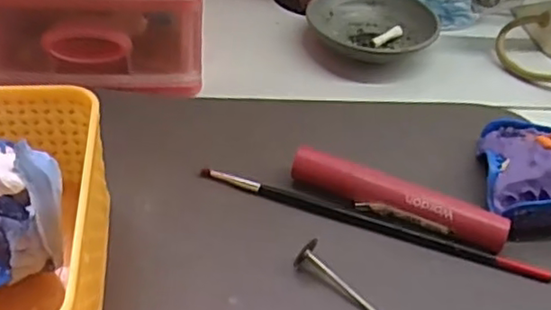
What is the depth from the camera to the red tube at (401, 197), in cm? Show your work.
Opposite edges: (293, 159), (508, 237)
True size parallel to the image plane ≈ 11.2 cm
Size in pixels = sqrt((508 - 293)^2 + (237 - 159)^2) = 229 px
Focal length ≈ 630 px
Distance = focal length * true size / size in pixels = 630 * 11.2 / 229 = 30.8 cm
